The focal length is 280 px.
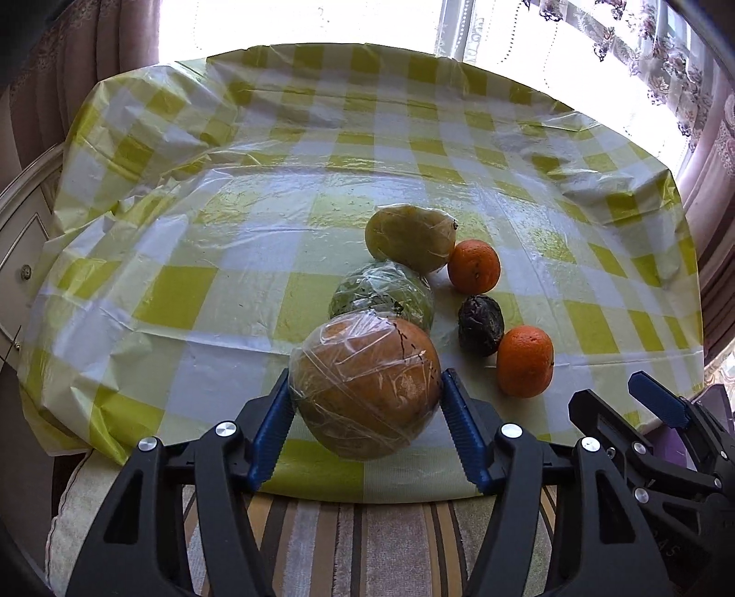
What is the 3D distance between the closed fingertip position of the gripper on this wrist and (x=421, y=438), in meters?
0.044

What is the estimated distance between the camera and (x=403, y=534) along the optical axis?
99 millimetres

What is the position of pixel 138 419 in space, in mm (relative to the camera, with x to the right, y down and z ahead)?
(-134, 67, 114)

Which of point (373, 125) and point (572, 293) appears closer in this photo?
point (572, 293)

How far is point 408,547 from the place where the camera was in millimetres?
94

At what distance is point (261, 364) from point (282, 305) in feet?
0.142

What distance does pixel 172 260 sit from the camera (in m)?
0.191

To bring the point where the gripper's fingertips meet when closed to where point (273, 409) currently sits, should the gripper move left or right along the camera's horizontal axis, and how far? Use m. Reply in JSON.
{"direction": "left", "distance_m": 0.032}

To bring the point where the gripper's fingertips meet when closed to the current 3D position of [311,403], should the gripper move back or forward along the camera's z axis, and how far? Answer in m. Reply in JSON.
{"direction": "back", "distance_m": 0.036}

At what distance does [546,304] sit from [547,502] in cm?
15.5

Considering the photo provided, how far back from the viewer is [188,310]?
0.165 meters

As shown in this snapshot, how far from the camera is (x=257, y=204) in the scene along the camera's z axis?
0.810ft

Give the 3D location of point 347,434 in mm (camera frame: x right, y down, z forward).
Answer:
(-8, 45, 92)

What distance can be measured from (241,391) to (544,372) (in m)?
0.164

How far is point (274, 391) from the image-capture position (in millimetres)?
95

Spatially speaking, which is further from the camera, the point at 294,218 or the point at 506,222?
the point at 506,222

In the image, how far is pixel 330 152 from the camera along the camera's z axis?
34.0 cm

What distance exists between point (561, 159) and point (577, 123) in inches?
5.90

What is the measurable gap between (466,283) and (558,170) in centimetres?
41.0

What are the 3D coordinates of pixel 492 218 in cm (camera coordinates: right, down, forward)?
(13.3, -9.2, 27.4)

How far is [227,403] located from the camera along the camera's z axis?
0.436 ft

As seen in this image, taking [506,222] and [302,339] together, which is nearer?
[302,339]

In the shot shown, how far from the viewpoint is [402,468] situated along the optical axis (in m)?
0.123

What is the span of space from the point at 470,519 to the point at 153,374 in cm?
19.6

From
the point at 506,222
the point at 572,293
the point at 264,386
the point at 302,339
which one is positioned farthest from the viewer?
the point at 506,222

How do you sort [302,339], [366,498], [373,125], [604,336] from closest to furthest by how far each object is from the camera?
[366,498], [302,339], [604,336], [373,125]

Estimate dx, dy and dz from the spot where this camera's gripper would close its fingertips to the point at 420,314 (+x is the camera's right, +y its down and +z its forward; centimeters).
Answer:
(2.8, -2.9, 1.9)
